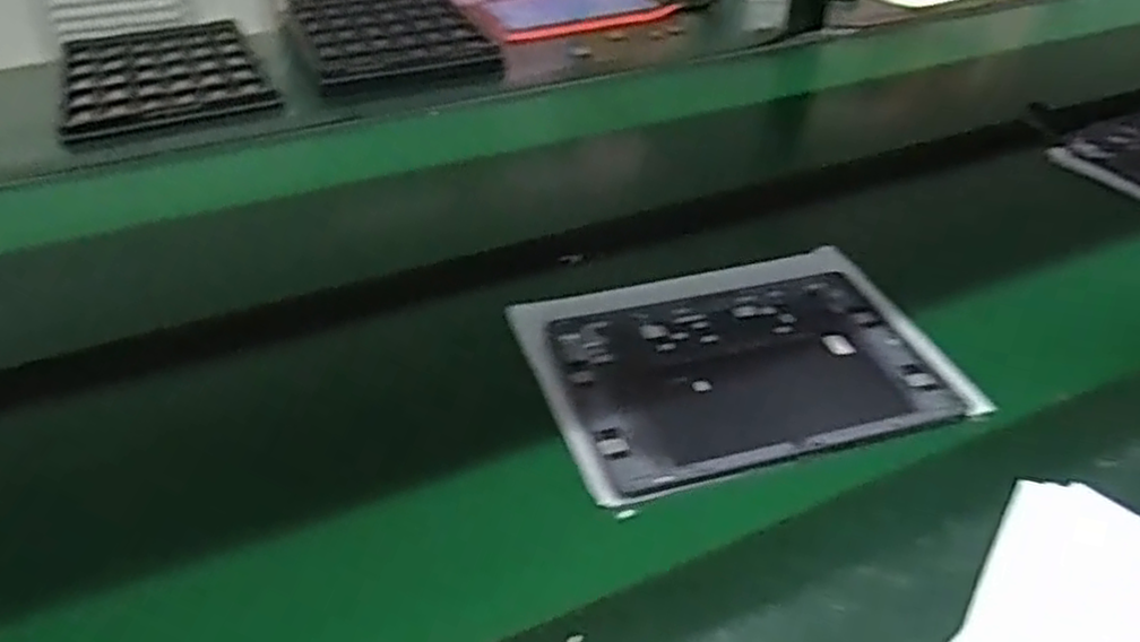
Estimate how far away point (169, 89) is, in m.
1.01
